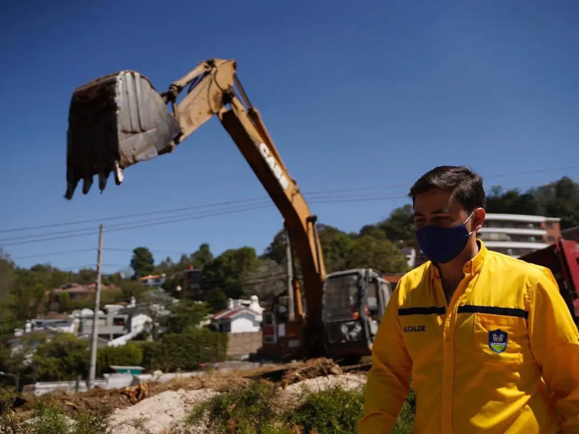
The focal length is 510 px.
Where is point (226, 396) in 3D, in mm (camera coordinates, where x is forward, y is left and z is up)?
(6257, 775, -2189)

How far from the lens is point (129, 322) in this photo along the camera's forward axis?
56129mm

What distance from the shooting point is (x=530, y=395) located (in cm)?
177

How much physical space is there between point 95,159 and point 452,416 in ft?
17.3

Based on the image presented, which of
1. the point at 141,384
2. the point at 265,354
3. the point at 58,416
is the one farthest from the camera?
the point at 265,354

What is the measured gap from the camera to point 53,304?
230 ft

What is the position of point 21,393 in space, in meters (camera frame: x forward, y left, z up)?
(6.97, 3.64, -2.40)

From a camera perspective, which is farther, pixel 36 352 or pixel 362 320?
pixel 36 352

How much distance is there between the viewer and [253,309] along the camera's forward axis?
55244 millimetres

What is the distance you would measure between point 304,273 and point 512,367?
370 inches

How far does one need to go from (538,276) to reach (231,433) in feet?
14.8

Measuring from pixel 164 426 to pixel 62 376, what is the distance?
34.3 metres

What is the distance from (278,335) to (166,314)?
133 ft

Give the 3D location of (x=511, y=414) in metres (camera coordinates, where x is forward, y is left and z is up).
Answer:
(1.72, -0.74, -0.66)

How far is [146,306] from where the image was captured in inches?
2159

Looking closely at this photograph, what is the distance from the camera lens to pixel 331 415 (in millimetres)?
5911

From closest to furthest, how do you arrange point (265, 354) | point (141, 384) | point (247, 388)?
point (247, 388)
point (141, 384)
point (265, 354)

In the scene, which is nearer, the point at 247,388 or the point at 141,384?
the point at 247,388

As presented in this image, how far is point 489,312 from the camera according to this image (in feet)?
5.99

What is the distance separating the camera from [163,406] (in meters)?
6.74

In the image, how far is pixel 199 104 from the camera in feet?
27.3

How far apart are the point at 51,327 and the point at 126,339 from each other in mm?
8989

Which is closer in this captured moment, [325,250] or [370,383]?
[370,383]
